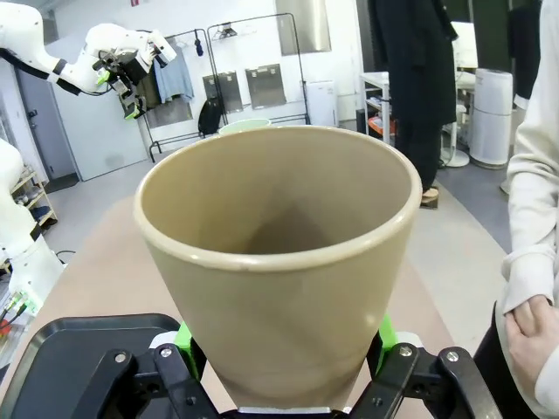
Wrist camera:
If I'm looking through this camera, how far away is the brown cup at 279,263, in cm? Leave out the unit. 5.8
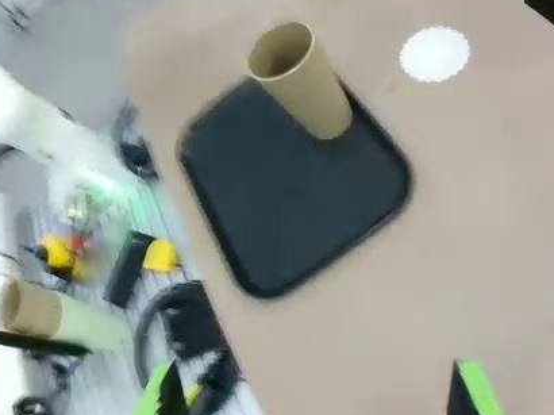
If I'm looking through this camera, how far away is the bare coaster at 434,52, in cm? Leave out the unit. 63.1
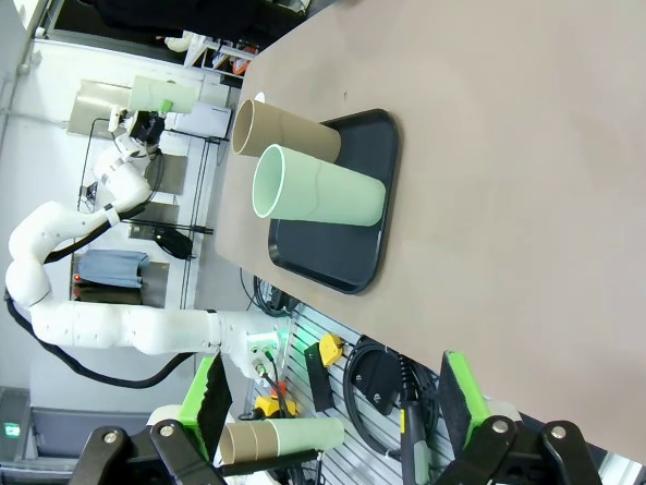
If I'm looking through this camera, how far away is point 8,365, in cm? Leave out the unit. 332.3
